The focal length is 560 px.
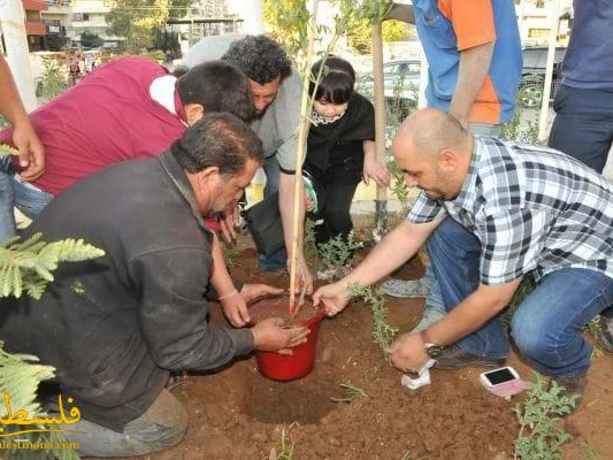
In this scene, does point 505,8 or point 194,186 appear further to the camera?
point 505,8

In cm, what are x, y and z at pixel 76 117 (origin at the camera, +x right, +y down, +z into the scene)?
(-108, -52, 262)

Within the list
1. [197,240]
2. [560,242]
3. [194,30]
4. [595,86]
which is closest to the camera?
[197,240]

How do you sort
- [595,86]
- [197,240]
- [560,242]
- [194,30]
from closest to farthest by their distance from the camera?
[197,240], [560,242], [595,86], [194,30]

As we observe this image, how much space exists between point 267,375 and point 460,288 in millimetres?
1026

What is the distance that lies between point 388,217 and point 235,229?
3.88ft

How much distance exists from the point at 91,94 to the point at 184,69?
46 centimetres

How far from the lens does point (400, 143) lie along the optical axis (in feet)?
6.61

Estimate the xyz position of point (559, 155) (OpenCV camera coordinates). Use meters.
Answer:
(1.01, -0.30, 2.23)

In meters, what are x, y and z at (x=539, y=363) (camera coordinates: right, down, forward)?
(0.99, 0.57, 2.37)

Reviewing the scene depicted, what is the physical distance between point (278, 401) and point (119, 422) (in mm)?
818

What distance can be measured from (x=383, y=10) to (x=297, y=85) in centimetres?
84

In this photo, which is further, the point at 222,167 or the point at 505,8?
the point at 505,8

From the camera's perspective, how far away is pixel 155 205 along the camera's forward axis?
1.84 m

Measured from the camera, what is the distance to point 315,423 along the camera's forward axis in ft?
8.21

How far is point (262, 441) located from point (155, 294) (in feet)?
2.70

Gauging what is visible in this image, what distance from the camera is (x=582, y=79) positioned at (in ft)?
8.90

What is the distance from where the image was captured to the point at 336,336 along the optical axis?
302 centimetres

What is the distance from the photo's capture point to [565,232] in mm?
2233

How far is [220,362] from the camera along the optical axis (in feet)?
6.96

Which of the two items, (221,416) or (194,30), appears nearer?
(221,416)

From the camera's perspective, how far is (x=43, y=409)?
7.19 feet

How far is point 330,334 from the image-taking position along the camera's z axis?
3039mm
